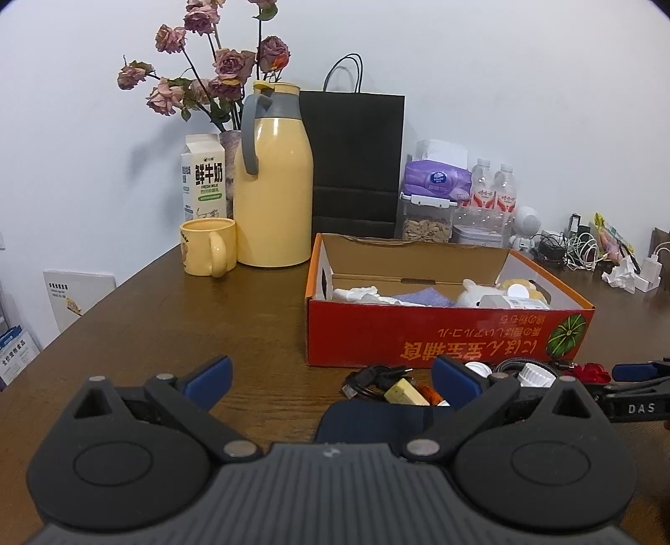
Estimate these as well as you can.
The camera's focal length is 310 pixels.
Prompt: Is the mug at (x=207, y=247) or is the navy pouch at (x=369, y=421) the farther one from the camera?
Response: The farther one is the mug.

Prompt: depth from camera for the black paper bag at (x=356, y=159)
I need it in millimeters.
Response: Looks like 593 mm.

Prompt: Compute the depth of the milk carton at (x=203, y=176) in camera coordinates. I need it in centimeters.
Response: Close to 54 cm.

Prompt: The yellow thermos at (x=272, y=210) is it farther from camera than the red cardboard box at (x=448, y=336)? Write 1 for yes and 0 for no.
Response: 1

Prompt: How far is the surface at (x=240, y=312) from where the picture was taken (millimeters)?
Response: Depth: 382 mm.

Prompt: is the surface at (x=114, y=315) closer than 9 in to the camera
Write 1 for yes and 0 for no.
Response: 0

